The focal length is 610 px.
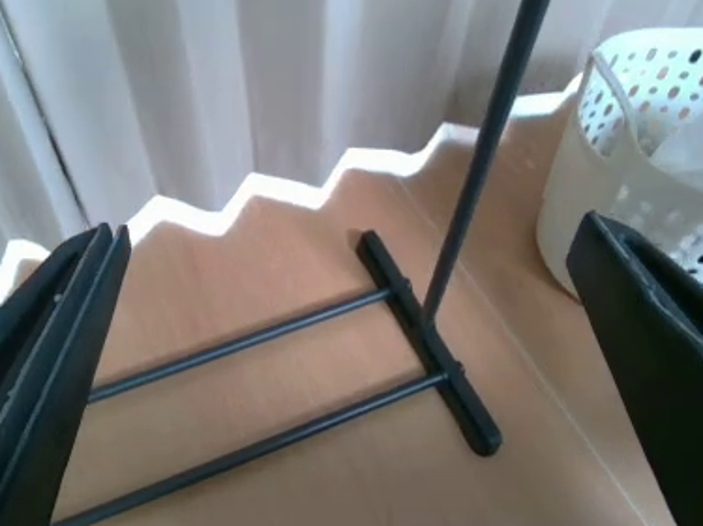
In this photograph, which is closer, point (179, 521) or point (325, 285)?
point (179, 521)

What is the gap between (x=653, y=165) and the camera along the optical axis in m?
0.741

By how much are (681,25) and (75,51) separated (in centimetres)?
121.9

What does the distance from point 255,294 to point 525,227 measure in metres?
0.503

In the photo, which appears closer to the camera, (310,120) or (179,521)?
(179,521)

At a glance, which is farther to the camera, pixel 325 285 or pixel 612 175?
pixel 325 285

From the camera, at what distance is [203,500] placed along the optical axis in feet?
2.605

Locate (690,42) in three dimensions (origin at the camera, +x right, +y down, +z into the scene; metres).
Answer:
(0.527, -0.346, 0.993)

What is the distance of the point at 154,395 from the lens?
876 mm

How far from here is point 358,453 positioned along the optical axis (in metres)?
0.853

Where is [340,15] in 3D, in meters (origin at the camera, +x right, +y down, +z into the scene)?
(-0.018, -0.368, 0.911)

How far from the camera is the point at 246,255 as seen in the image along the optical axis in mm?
1043

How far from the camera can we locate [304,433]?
848 mm

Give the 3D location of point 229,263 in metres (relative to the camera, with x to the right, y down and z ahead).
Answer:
(-0.209, 0.000, 1.032)

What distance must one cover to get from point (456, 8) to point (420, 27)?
7.3cm

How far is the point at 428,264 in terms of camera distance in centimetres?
106.3

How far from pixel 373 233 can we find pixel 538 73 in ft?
1.612

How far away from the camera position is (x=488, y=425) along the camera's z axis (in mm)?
864

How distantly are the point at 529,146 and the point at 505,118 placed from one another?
2.266 ft

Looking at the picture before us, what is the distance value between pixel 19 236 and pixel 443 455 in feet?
2.409

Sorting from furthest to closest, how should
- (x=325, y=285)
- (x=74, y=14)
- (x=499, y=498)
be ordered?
(x=325, y=285)
(x=499, y=498)
(x=74, y=14)

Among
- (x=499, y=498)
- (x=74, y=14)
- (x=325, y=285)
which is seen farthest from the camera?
(x=325, y=285)

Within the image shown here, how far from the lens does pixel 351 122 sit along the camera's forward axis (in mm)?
1156
